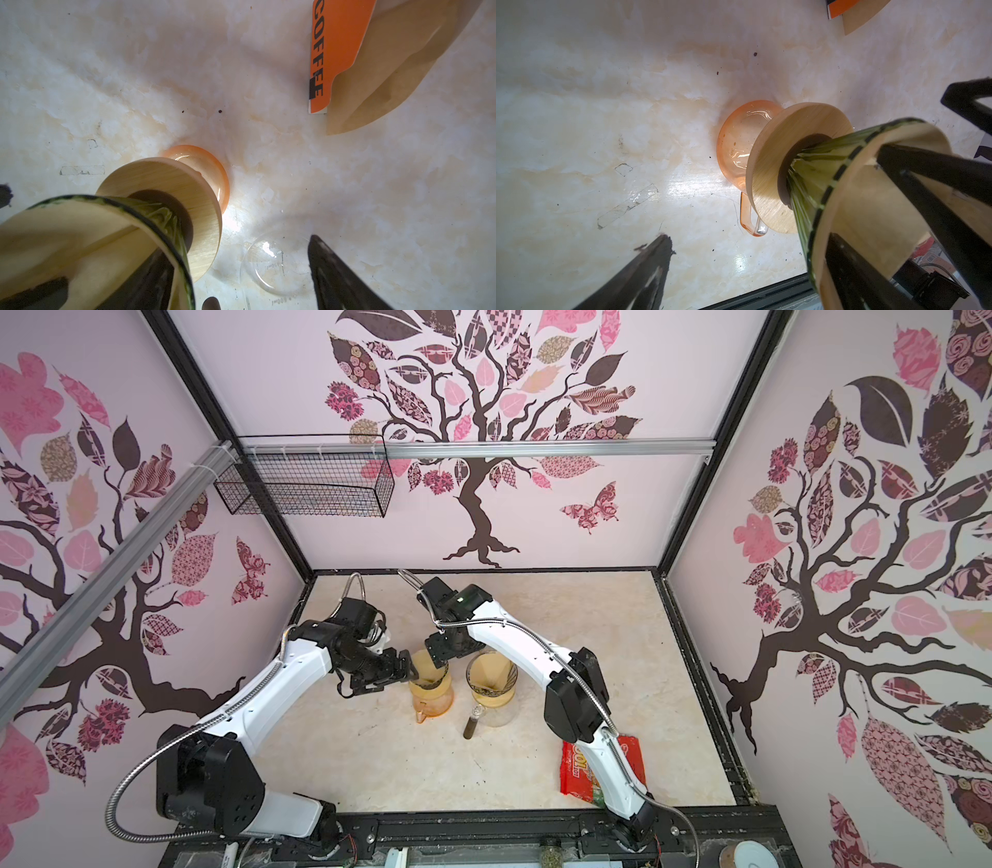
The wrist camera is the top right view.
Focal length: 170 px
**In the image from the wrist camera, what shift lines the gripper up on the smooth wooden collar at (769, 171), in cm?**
1.8 centimeters to the right; 2.0 centimeters up

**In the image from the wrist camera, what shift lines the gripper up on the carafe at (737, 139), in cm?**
0.8 centimeters to the left; 0.0 centimeters up

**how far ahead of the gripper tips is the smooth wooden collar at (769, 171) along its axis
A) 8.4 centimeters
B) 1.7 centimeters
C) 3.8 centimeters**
C

